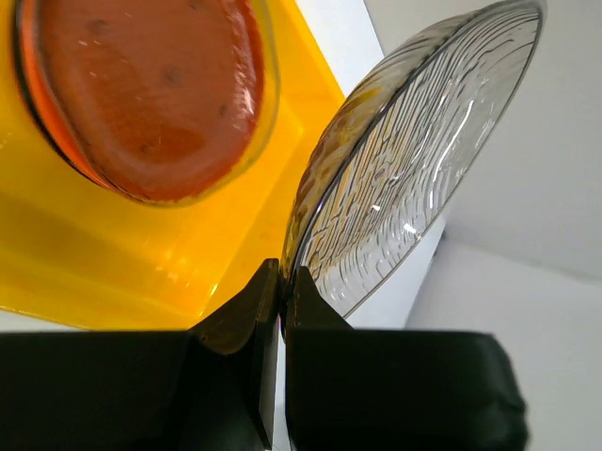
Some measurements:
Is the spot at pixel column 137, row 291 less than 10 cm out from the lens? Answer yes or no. No
